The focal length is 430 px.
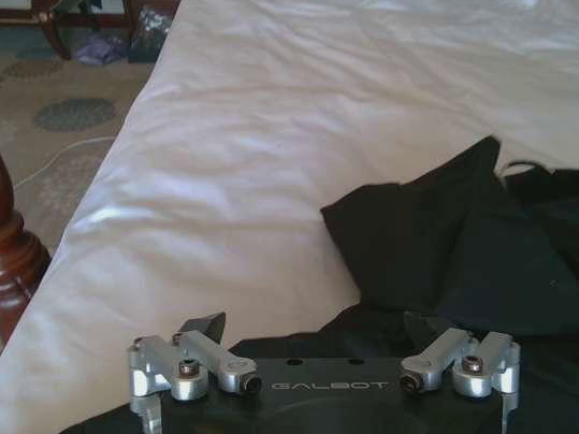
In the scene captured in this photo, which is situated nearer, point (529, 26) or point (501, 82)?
point (501, 82)

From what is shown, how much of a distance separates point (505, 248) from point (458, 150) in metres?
0.278

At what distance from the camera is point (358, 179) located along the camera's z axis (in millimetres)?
478

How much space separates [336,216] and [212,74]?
0.429 meters

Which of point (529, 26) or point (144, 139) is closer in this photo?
point (144, 139)

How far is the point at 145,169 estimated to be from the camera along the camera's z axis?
0.475m

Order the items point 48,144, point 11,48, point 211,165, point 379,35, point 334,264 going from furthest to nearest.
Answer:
point 11,48 → point 48,144 → point 379,35 → point 211,165 → point 334,264

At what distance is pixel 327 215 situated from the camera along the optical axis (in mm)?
388

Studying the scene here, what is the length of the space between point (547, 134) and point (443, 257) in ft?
1.336

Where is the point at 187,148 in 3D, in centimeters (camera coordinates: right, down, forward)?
(-12.2, -8.1, 50.7)

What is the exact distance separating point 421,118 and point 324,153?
16.9cm

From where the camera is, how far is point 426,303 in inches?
10.98

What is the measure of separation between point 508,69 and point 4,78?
8.287 ft

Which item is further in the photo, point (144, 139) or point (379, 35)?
point (379, 35)

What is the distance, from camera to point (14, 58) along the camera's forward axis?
2.538m

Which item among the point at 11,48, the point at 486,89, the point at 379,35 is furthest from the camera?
the point at 11,48

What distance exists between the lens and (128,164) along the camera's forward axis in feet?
1.600

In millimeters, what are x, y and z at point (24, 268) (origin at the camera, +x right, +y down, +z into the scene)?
(-342, 66, 543)

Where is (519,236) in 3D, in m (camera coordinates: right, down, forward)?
(0.157, 0.014, 0.286)

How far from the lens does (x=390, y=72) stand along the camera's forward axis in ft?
2.402

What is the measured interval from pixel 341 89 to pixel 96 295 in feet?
1.567

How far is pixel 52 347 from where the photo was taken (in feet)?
0.952

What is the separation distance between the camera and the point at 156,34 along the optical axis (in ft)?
8.653
